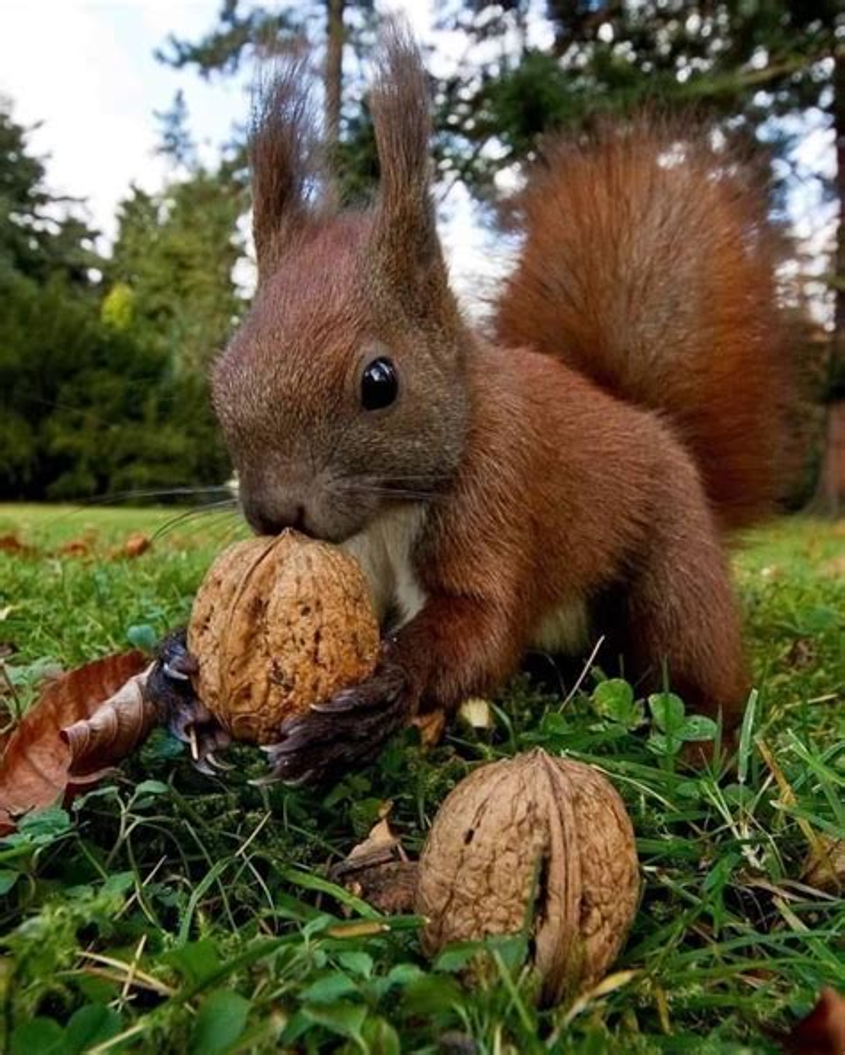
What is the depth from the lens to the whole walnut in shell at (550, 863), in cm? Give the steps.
Edges: (542, 749), (544, 999)
True size across the line of sight ≈ 3.3 cm
Size in pixels = √((544 − 542)² + (999 − 749)²) = 250 px
Focal length ≈ 1160 px
Distance = focal length × true size ÷ size in pixels = 1160 × 3.3 ÷ 250 = 15.3 cm
